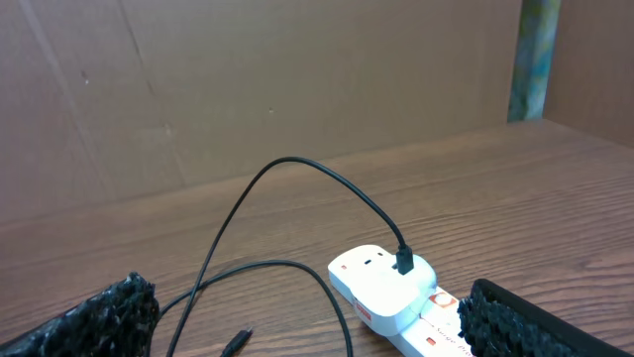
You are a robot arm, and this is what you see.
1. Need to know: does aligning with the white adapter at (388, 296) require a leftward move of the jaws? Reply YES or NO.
NO.
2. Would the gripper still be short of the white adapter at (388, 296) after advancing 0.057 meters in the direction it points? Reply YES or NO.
YES.
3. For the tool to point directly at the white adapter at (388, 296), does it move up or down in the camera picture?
Down.
